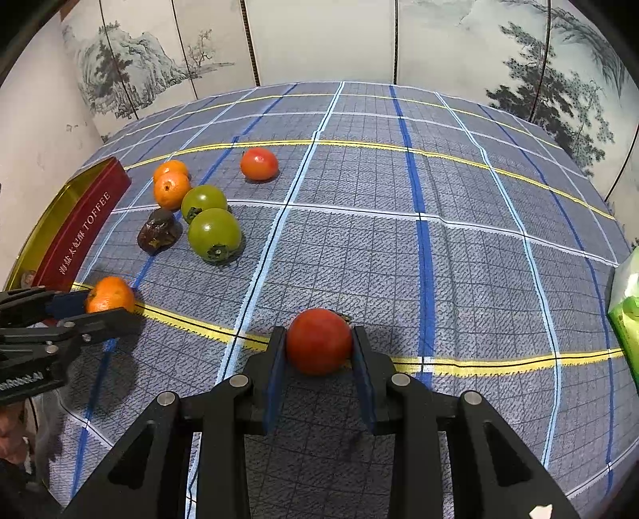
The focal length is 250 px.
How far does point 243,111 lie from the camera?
0.350 meters

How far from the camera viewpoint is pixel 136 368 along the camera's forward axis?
12.2 centimetres

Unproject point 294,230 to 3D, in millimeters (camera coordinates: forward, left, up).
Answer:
(174, 16, 29)

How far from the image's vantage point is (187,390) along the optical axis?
4.54 inches

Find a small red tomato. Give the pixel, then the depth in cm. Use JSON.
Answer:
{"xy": [318, 341], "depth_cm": 10.2}

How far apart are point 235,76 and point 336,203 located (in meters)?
0.962

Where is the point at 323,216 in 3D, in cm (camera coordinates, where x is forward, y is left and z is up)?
(18.1, -0.5, 4.1)

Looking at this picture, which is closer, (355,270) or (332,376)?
(332,376)

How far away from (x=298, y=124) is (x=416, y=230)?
227 millimetres

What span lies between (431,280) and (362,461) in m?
0.112

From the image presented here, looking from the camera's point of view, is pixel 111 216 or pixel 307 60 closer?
pixel 111 216

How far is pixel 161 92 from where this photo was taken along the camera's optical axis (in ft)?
2.818

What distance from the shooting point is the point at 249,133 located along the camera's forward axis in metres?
0.283

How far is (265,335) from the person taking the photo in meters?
0.133

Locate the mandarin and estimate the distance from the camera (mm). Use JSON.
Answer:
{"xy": [110, 294], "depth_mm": 119}

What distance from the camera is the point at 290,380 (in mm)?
118

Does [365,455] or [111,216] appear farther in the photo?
[111,216]

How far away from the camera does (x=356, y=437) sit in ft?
0.323

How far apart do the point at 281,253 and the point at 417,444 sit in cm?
13.8
